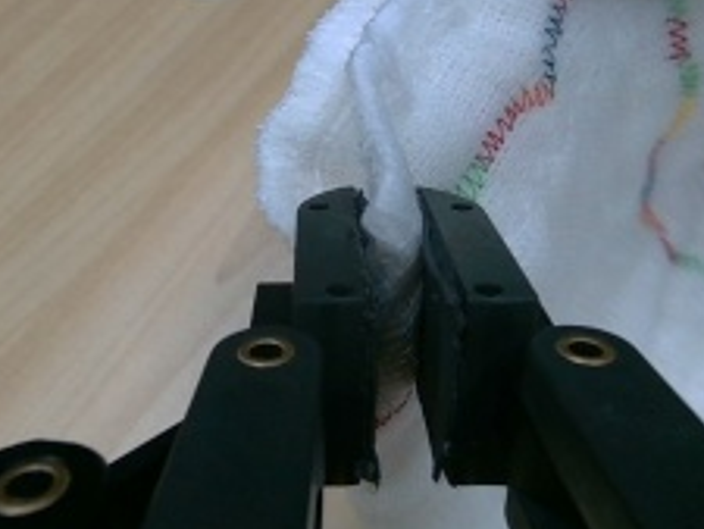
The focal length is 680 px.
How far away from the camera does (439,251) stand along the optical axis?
0.090 meters

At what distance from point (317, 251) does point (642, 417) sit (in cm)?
4.2

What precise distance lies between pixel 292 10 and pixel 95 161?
9.6 cm

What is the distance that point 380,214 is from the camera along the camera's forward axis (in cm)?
9.6

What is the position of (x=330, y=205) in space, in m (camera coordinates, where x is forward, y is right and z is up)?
(0.097, -0.003, 0.008)

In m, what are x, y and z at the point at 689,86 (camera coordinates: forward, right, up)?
(0.150, 0.074, 0.039)

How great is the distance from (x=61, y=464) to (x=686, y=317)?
0.537 ft

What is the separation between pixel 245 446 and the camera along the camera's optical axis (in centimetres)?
6.0

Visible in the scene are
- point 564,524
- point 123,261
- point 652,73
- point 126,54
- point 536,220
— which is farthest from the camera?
point 126,54

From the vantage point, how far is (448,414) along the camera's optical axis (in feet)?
0.265

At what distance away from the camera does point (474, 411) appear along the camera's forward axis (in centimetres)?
7.9

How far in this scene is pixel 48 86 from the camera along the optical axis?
25.5cm

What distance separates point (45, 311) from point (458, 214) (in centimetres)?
15.6

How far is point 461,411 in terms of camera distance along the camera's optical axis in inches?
3.13

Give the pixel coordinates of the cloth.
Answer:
[614, 126]

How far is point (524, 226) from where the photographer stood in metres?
0.118

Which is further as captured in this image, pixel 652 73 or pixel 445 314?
pixel 652 73

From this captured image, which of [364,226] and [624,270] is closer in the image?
[364,226]
